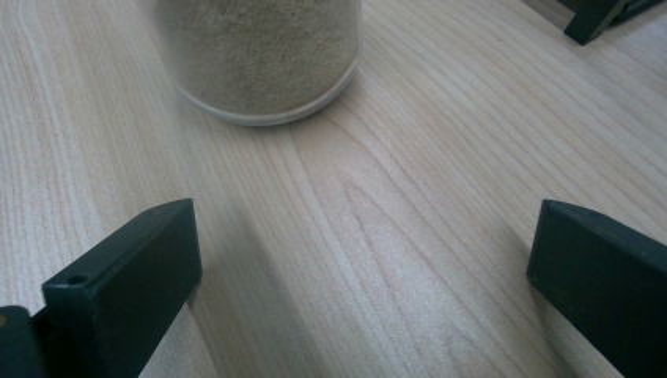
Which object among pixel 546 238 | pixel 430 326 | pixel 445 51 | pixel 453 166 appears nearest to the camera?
pixel 546 238

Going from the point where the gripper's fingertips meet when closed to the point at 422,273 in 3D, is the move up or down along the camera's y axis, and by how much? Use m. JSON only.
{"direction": "down", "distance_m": 0.023}

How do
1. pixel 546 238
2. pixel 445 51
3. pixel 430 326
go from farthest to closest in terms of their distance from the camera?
1. pixel 445 51
2. pixel 430 326
3. pixel 546 238

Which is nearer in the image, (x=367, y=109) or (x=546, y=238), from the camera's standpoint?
(x=546, y=238)

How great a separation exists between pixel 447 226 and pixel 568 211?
0.168 ft

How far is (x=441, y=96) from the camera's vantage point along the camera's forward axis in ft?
0.52

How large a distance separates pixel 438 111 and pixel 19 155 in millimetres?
182

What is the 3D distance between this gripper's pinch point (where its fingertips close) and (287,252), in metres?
0.03

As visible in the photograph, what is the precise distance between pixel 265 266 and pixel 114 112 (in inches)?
4.07

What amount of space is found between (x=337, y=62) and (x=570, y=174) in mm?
106

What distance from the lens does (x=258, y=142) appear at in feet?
0.48

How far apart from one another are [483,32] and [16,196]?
228mm

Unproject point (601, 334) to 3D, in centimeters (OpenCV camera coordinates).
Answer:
(5.8, 3.1, 7.3)

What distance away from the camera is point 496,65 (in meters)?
0.17

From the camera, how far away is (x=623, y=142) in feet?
0.48

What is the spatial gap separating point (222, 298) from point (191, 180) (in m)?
0.05

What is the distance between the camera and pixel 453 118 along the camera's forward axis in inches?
6.03

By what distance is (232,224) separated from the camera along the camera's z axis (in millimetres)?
129

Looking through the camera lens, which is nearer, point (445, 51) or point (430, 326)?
point (430, 326)

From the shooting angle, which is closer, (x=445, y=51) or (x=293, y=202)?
(x=293, y=202)

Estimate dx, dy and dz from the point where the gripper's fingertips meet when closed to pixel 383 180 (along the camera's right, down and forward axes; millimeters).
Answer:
(11, -10, 26)

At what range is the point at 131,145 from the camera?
0.15 m

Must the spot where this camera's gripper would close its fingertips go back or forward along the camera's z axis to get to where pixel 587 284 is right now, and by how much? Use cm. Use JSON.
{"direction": "back", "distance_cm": 3.7}

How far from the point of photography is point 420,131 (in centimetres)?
15.0

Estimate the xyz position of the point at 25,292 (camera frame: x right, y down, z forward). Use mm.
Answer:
(-95, 32, 105)

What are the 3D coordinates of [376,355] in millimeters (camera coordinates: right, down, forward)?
(14, 53, 108)

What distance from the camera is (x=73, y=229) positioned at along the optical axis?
12.8 cm
